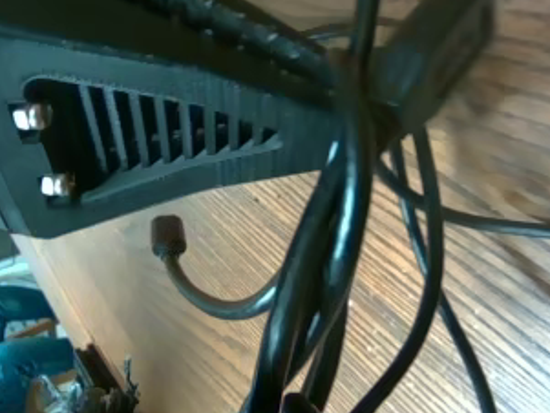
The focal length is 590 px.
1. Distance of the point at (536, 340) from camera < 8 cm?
No.
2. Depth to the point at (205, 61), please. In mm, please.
105 mm.
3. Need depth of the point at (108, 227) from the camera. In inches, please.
18.4 in.
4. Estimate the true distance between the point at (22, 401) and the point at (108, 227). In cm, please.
132.5 cm.
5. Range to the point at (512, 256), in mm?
185 mm.
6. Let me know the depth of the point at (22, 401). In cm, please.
155.4 cm.
